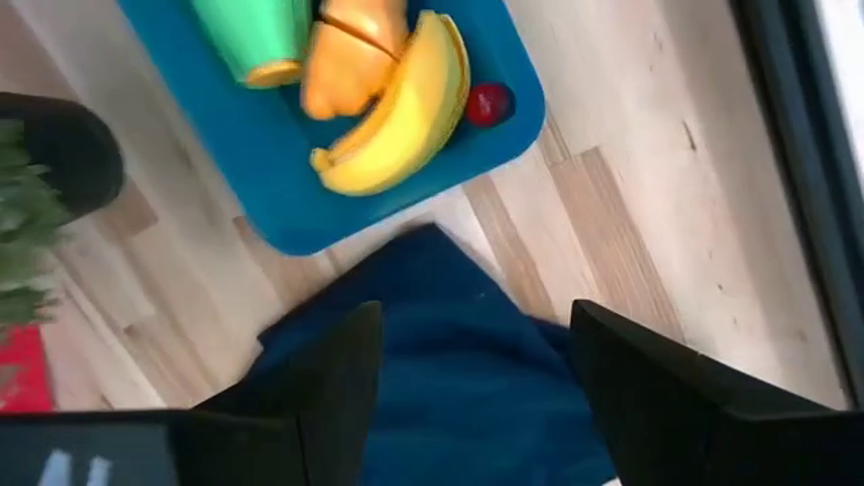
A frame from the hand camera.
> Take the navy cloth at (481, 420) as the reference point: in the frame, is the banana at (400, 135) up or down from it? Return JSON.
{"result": "up"}
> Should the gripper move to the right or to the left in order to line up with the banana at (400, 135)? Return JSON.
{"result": "left"}
